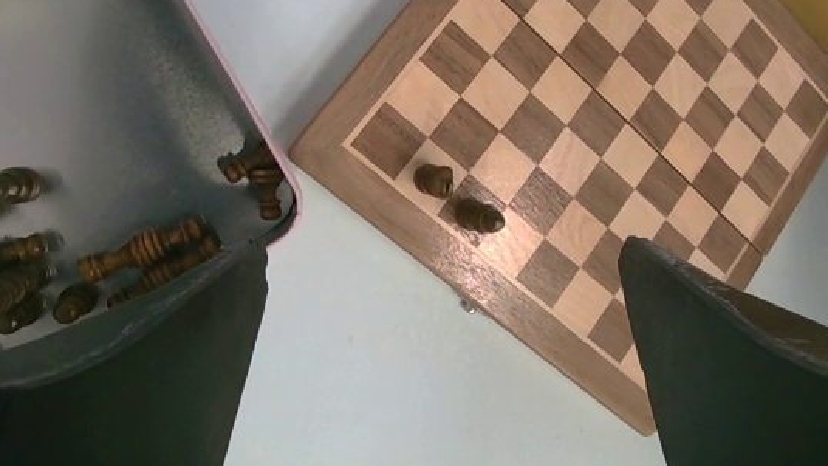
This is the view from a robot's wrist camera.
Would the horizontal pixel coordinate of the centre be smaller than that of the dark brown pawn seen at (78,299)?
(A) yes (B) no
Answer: (B) no
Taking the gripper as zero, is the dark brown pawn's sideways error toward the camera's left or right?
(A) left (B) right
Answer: (A) left
